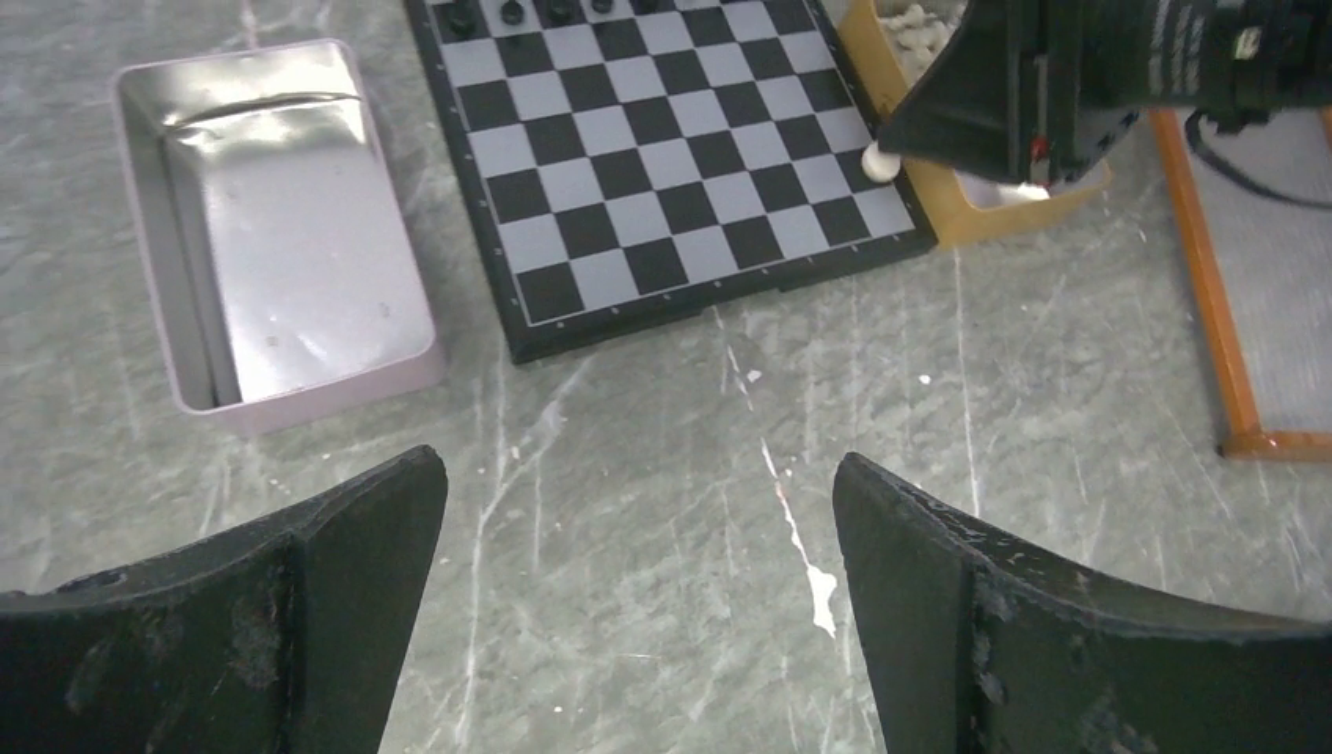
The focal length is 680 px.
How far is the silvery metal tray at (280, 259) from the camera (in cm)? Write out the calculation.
Physical size ≈ 12.8 cm
Edges: (145, 263), (395, 198)
Size in the image = √((395 − 145)² + (263 − 198)²) = 258 px
Distance from the camera = focal length × physical size / size in the image = 680 × 12.8 / 258 = 33.7 cm
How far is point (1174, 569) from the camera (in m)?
0.419
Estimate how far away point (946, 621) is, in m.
0.090
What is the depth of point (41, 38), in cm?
38.5
